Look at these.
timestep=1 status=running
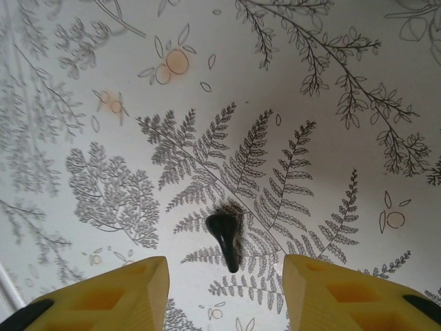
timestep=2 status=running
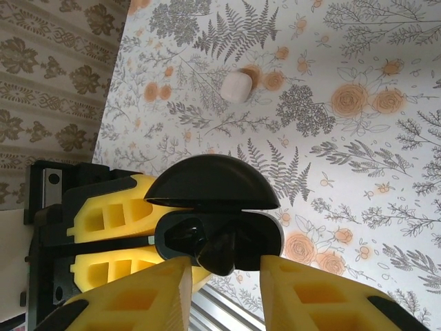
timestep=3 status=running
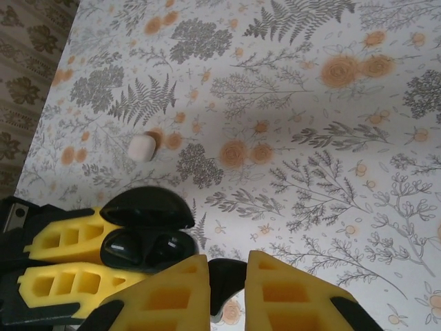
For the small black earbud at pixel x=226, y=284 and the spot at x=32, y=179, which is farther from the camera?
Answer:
The spot at x=32, y=179 is deeper.
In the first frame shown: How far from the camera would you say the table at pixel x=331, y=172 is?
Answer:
Close to 12.3 cm.
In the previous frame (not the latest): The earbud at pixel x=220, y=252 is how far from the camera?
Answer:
Its depth is about 9.3 cm.
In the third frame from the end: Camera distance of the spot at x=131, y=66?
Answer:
It's roughly 14.2 cm from the lens.
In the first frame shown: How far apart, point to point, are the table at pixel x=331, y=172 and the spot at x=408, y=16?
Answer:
The distance is about 6.9 cm.
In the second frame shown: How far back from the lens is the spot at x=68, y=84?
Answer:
60.6 cm from the camera.
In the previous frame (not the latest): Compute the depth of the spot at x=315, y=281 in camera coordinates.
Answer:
It's roughly 7.1 cm from the lens.
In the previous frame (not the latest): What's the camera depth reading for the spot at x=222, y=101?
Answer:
Around 42.7 cm.
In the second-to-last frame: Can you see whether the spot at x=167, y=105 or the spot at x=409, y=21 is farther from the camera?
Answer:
That would be the spot at x=167, y=105.
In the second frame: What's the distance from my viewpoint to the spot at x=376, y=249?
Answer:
It's 29.5 cm away.
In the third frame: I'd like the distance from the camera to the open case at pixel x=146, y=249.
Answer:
About 12.9 cm.
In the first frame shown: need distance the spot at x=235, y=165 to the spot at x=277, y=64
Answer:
Around 5.1 cm.
